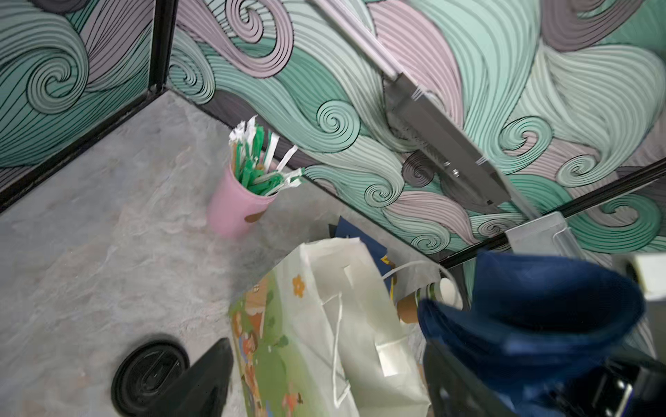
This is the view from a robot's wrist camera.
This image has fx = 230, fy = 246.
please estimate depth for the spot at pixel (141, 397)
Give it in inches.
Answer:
Roughly 12.0 in
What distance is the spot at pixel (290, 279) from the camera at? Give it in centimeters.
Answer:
Roughly 28.6 cm
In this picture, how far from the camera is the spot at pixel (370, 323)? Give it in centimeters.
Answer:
Roughly 34.3 cm
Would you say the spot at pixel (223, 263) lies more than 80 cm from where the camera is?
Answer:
Nope
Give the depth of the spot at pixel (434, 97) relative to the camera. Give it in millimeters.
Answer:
Roughly 597 mm
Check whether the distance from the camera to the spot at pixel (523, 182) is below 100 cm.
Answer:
Yep
